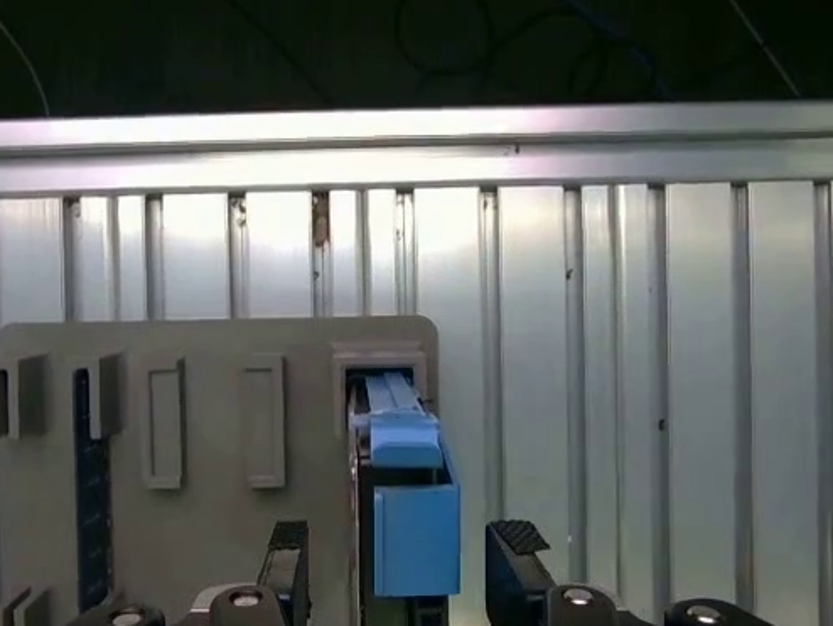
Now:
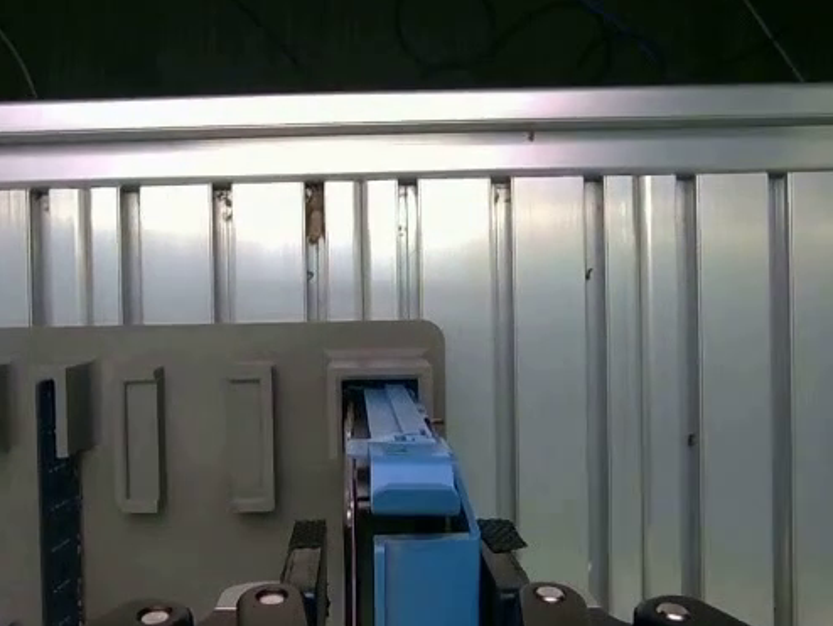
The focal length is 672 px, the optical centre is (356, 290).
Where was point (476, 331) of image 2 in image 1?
[466, 326]
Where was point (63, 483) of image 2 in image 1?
[93, 462]
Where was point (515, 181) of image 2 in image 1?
[501, 190]
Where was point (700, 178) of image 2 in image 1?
[670, 187]
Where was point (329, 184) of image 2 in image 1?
[334, 193]
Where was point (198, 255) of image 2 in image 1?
[215, 257]
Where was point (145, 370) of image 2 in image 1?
[168, 360]
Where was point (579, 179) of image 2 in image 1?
[559, 189]
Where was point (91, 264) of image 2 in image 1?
[119, 265]
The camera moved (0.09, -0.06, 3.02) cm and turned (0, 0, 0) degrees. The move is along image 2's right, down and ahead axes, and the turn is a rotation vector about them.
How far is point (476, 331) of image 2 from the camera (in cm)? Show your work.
In image 1: (466, 326)
Lens distortion: small
Without the rotation = (466, 326) rotated by (0, 0, 0) degrees = (466, 326)
Shift in x = 466 - 476 = -10 px
Pixels from centre = 466 - 356 = 110 px
Depth = (focal length * move right - pixels from centre * move ahead) / shift = (672 * 0.09 - 110 * 3.02) / (-10) = (60.48 - 332.2) / (-10) = -271.72 / (-10) = 27.2 cm
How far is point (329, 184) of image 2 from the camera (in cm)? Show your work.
In image 1: (334, 193)
Lens distortion: small
Without the rotation = (334, 193) rotated by (0, 0, 0) degrees = (334, 193)
Shift in y = 193 - 184 = 9 px, too small to triangulate
Estimated depth ≈ 28.3 cm
